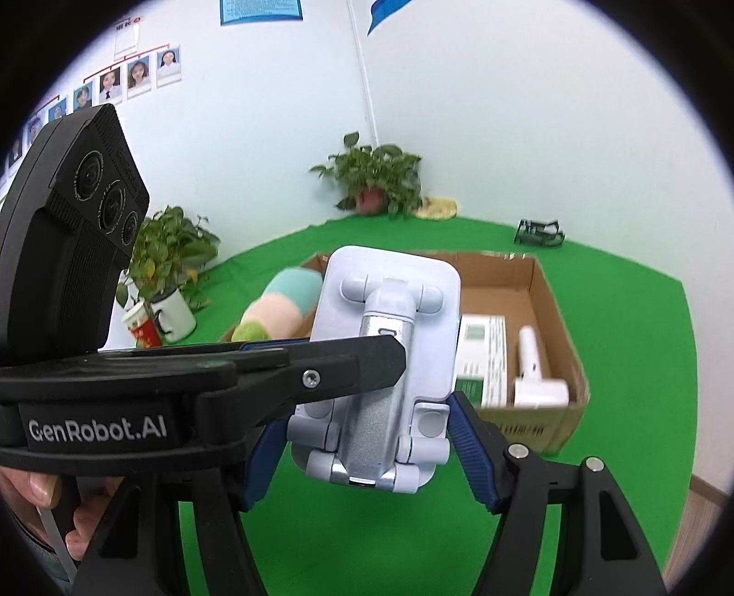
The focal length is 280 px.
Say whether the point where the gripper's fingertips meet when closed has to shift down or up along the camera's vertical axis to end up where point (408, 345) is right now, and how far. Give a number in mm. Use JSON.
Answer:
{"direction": "up", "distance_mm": 26}

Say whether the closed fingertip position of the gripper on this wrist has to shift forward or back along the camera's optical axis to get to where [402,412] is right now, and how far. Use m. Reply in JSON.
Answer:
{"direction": "back", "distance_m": 0.030}

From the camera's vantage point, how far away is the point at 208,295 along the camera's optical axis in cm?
72.5

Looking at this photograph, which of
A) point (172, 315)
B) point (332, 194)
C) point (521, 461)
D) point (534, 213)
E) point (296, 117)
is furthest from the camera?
point (332, 194)

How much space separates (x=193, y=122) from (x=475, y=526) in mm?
1271

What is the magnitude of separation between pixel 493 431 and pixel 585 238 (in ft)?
2.943

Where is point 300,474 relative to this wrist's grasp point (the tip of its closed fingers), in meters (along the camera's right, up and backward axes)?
(-0.071, -0.122, -0.118)

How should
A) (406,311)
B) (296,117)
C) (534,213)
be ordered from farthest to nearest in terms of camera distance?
(296,117), (534,213), (406,311)

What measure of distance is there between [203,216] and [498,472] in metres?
1.134

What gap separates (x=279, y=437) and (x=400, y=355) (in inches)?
2.00

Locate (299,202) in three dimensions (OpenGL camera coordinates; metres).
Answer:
(-0.302, 0.495, -1.116)

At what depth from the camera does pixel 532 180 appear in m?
0.714

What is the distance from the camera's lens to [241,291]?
2.273 ft

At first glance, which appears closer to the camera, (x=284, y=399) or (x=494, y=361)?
(x=284, y=399)

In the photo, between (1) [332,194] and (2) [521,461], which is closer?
(2) [521,461]

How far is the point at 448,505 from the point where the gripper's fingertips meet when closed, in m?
0.160

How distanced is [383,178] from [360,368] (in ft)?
3.622

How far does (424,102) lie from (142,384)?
121.7cm

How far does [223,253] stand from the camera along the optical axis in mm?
991

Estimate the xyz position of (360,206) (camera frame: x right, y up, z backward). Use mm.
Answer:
(-41, 497, -1183)

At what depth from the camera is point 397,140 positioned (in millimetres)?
1070

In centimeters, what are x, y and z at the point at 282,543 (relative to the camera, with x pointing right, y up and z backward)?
(-7.7, -20.1, -18.2)

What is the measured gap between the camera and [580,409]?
0.557ft

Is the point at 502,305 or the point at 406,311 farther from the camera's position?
the point at 502,305

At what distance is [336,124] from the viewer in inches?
41.07

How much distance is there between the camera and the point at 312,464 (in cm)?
9.0

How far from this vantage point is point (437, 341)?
0.111 m
